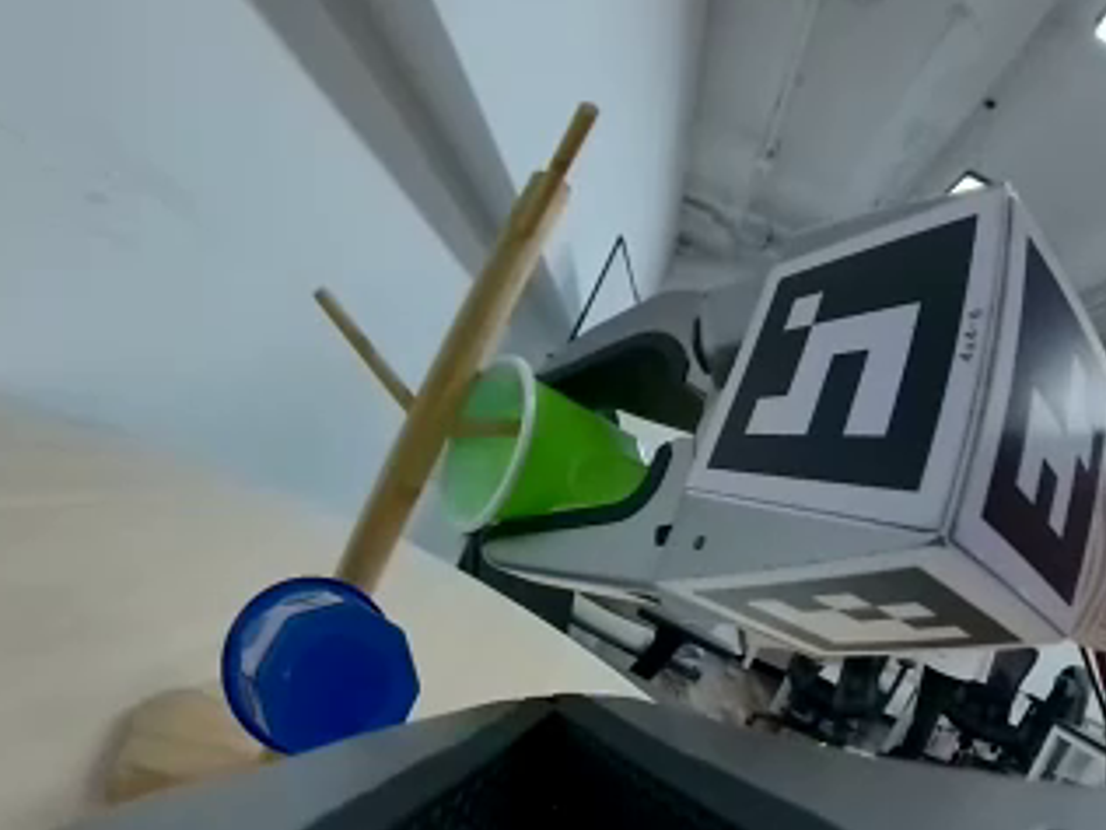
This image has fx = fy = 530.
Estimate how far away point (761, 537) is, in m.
0.09
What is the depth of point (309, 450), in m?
1.13
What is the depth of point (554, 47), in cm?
103.2
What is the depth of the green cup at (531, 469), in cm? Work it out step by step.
True size ~ 5.5 cm
Endpoints: (494, 525), (575, 407)
Size in the image = sqrt((575 - 494)**2 + (525 - 407)**2) = 143 px
Distance = focal length * true size / size in the image = 530 * 5.5 / 143 = 20.4 cm
